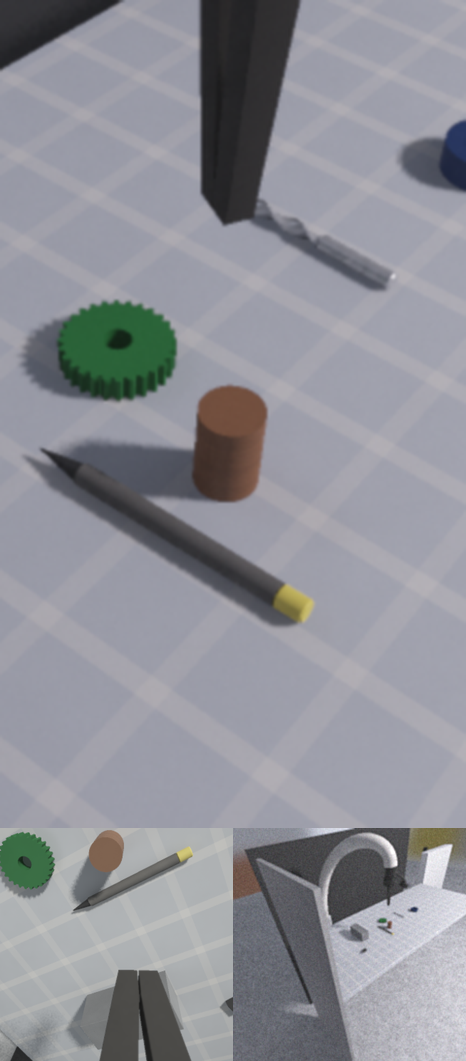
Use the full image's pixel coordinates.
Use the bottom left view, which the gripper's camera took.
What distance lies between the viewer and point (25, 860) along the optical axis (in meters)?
0.271

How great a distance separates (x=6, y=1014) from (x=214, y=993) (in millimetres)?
327

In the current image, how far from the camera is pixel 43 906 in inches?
11.77

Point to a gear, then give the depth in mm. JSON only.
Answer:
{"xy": [17, 864], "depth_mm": 260}

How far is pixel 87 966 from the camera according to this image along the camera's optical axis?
13.56 inches

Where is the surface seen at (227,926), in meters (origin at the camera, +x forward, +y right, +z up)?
(0.300, 0.132, 0.021)

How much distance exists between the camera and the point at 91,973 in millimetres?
350

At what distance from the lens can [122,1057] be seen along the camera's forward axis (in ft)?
0.256

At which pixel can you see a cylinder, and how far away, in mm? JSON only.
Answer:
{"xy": [107, 851], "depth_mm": 219}

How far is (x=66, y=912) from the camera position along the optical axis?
30.2 centimetres

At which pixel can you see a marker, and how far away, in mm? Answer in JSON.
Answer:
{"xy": [137, 878], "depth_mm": 264}

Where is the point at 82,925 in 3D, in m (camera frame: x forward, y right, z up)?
(0.311, -0.043, 0.023)

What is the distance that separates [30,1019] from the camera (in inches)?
16.11

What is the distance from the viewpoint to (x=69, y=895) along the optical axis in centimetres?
29.0
